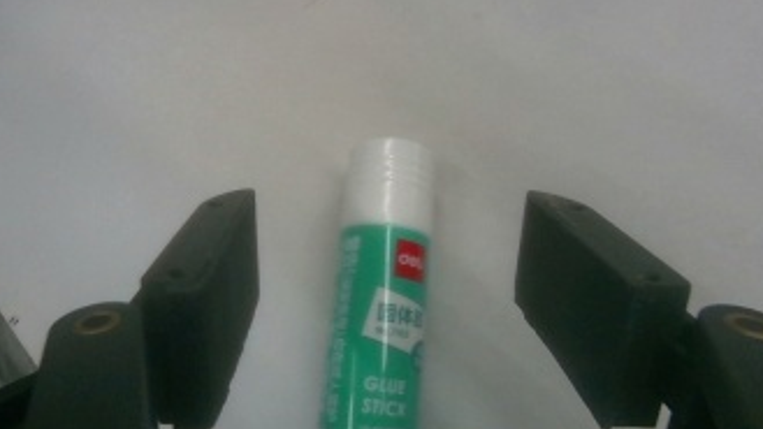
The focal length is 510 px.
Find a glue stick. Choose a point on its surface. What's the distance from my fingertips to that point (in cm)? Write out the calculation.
Where the fingertips would meet: pixel (381, 229), depth ≈ 11.2 cm
Glue stick: pixel (369, 413), depth ≈ 11.5 cm
Ahead = object depth - fingertip depth = 11.5 - 11.2 = 0.3 cm
Right of the fingertips ≈ -0.2 cm
Down from the fingertips ≈ 4.3 cm
Distance = √(ahead² + right² + down²) = √(0.3² + (-0.2)² + 4.3²) = 4.3 cm
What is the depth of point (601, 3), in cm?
18.1
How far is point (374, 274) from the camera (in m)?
0.13
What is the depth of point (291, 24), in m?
0.19
